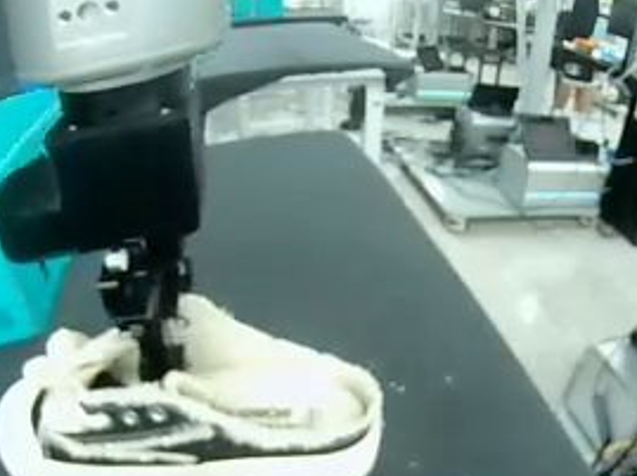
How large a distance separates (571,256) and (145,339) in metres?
1.92

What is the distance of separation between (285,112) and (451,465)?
3190mm

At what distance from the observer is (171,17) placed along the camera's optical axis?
168 millimetres

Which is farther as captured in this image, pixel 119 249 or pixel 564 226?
pixel 564 226

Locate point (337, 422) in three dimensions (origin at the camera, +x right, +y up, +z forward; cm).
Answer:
(1.1, -11.0, 28.6)

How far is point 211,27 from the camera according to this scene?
18.5 centimetres

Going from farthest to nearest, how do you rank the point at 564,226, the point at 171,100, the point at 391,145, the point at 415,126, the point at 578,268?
the point at 415,126 > the point at 391,145 > the point at 564,226 > the point at 578,268 > the point at 171,100

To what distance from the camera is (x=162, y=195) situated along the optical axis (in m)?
0.21

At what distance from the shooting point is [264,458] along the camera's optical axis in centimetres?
25.7

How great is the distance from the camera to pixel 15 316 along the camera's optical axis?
0.39m

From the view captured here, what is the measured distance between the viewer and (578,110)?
248.5cm

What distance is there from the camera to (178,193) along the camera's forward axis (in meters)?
0.21

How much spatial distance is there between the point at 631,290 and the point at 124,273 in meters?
1.92

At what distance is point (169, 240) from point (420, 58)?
344.0cm

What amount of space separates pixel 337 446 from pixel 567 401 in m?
1.00

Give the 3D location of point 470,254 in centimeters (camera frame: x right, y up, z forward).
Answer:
(56.1, -4.9, 182.0)

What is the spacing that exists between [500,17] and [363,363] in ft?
12.52

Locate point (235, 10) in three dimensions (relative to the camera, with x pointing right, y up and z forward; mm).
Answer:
(-500, 1384, 2761)

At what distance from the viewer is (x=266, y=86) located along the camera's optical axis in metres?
1.34

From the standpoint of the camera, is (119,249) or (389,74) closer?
(119,249)

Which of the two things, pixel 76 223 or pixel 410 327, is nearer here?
pixel 76 223

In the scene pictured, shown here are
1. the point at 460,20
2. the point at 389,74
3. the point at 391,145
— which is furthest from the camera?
the point at 460,20

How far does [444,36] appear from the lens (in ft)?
12.37
